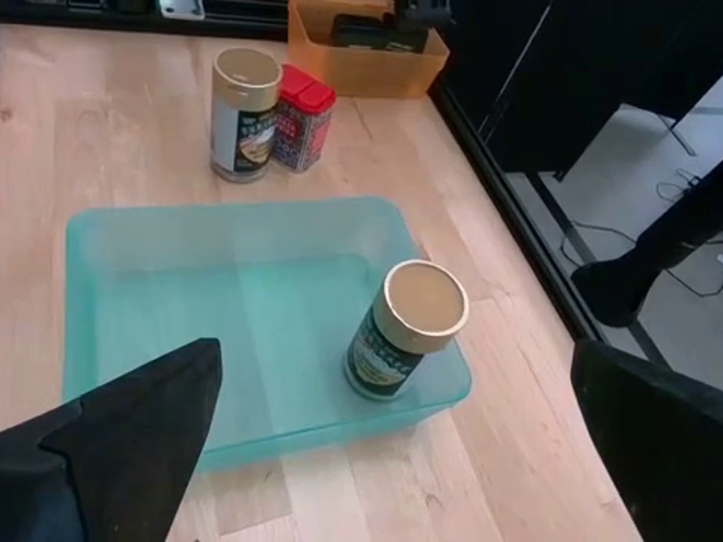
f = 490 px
the surface at (59, 213) z distance from camera: 40.4cm
range to the surface at (539, 368): 44.4cm
the surface at (479, 464) camera depth: 37.6cm
